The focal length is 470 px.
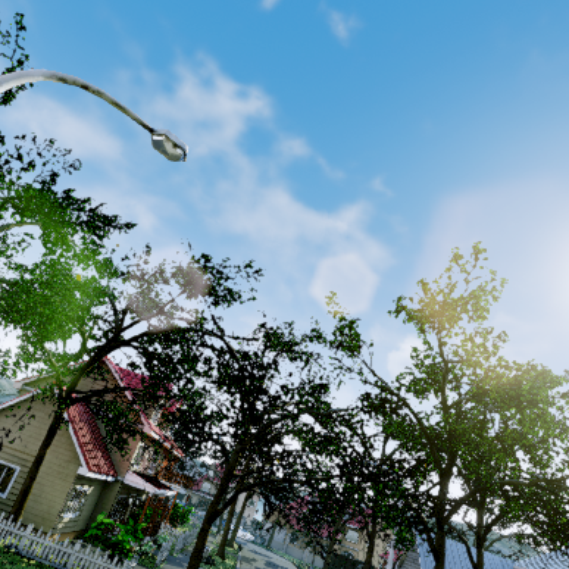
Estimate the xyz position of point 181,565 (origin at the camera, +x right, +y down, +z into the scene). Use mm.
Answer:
(-6221, 16935, 27912)

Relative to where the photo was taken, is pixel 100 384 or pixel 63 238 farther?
pixel 63 238

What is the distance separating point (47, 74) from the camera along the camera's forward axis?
5.74 metres

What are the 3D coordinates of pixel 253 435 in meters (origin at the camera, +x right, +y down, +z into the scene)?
(-1.16, 5.61, 17.22)

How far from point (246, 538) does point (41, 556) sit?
54707 mm

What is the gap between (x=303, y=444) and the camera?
85.8 ft

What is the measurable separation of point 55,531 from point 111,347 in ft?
28.7

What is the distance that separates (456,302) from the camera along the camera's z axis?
17.7 meters

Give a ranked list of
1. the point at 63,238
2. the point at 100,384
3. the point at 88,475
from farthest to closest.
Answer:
the point at 63,238
the point at 100,384
the point at 88,475

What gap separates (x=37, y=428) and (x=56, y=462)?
6.52ft

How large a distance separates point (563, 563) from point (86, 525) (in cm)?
3276

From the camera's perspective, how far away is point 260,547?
63.6 m

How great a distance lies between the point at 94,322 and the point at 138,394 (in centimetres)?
1804

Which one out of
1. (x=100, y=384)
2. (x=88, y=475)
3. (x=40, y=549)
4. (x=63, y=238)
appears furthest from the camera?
(x=63, y=238)

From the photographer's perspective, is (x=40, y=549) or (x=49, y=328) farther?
(x=40, y=549)

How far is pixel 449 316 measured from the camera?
1786 centimetres

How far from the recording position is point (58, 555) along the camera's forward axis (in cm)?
1896

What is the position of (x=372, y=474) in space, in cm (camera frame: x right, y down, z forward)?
(256, 560, 1385)

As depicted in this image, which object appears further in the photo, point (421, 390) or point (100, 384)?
point (100, 384)

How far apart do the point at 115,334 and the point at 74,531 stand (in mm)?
11243

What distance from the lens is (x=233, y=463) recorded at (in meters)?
16.6

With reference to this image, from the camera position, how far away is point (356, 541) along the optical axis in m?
72.0

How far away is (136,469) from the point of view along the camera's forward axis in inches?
1129
